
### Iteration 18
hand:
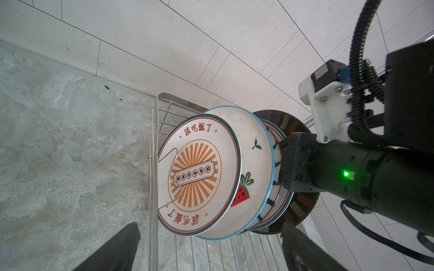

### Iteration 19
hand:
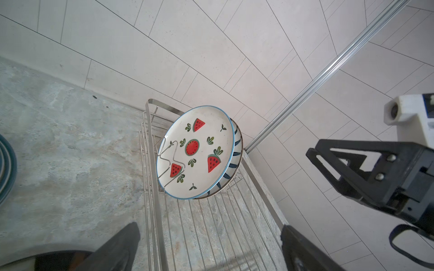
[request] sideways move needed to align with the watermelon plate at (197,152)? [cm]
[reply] 2.3 cm left
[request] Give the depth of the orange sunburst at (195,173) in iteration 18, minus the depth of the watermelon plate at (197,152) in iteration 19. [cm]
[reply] -8.1 cm
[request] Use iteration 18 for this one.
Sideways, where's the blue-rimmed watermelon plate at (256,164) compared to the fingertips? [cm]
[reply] 7.0 cm right
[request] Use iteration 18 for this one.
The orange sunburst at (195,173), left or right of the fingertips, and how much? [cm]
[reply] 2.1 cm left
